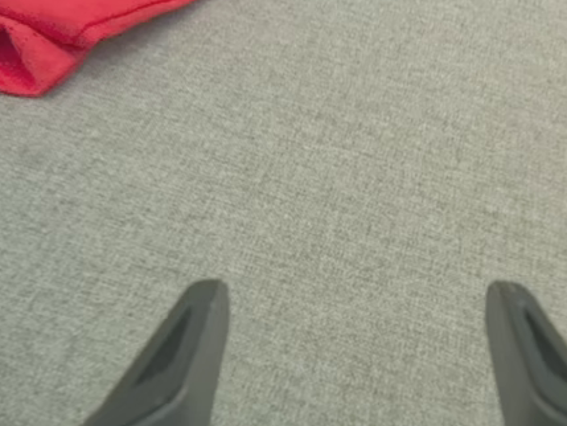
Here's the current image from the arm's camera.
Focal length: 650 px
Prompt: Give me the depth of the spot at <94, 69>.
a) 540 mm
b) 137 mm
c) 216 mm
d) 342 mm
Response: c

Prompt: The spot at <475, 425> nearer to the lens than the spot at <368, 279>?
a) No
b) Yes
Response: b

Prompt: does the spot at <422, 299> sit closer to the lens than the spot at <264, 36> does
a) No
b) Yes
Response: b

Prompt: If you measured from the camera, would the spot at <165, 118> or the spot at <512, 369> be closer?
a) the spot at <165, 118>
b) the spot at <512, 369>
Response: b

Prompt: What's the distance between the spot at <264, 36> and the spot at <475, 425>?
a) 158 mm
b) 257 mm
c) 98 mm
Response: a

